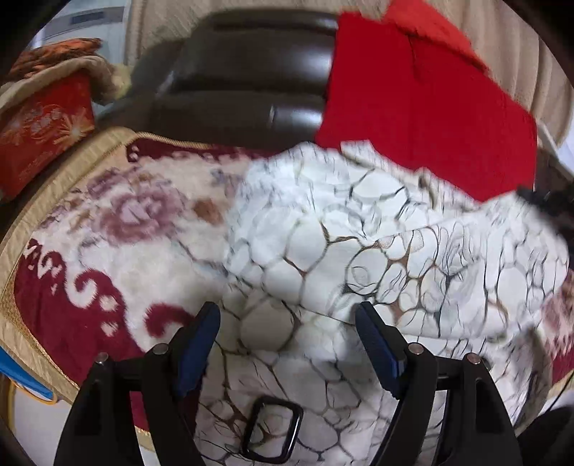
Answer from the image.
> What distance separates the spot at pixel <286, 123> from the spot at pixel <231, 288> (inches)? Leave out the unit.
16.8
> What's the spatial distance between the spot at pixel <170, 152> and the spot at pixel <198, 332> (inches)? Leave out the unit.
16.7
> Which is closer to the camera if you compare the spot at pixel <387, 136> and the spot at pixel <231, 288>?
spot at pixel <231, 288>
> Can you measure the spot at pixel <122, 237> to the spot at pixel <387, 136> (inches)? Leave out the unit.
21.1
